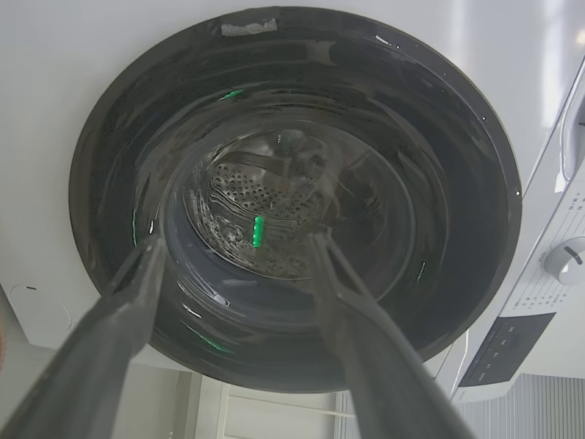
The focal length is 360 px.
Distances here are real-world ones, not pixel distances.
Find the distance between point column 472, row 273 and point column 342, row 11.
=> 31.1 cm
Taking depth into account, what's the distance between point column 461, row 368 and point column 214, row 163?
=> 49.6 cm
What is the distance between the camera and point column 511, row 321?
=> 55.4 cm
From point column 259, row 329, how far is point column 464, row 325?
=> 26.9 cm
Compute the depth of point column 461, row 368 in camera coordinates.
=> 59.7 cm
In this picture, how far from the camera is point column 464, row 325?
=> 47.0 cm
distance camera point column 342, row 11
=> 31.9 cm
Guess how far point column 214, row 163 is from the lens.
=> 44.0 cm
